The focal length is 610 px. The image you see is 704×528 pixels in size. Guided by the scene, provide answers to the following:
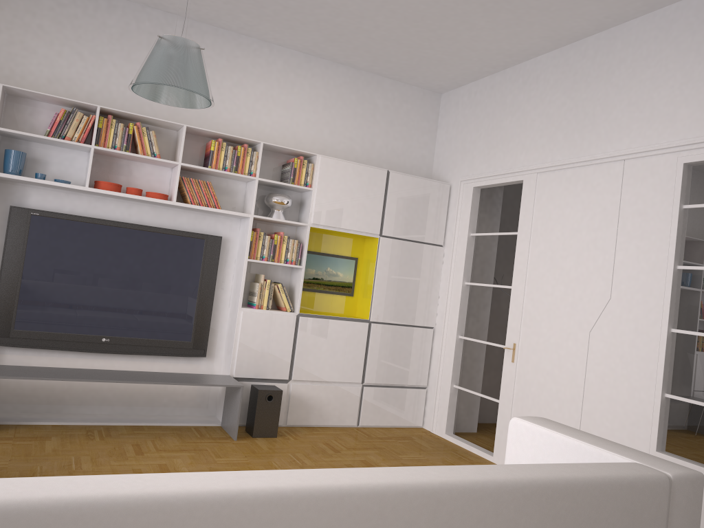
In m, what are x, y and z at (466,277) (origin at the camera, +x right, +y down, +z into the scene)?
(1.10, 0.25, 5.85)

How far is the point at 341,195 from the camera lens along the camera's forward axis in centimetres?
567

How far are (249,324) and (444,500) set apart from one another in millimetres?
3860

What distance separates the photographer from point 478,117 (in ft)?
19.6

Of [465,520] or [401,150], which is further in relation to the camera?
[401,150]

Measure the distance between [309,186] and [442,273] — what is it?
5.39 ft

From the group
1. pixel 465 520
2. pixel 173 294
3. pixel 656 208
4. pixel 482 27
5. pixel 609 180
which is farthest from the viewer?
pixel 173 294

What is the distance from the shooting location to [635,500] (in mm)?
1916

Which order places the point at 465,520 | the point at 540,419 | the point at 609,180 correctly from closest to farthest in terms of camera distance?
the point at 465,520 → the point at 540,419 → the point at 609,180

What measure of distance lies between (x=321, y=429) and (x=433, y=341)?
144 cm

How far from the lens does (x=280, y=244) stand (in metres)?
5.51

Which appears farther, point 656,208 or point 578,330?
point 578,330

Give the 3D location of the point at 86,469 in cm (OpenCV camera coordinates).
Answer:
(-164, 135, 377)

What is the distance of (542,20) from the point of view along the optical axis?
4.64 meters

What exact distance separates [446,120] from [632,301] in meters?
3.04

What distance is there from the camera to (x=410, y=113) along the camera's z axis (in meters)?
6.45

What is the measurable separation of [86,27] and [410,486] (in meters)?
4.88

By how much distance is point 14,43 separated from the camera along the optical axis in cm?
483

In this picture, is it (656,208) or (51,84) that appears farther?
(51,84)

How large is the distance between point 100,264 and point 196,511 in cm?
406

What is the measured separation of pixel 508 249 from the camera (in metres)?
6.84

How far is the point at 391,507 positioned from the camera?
1525 mm

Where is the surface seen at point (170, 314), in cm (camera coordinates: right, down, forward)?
(-155, 54, 521)
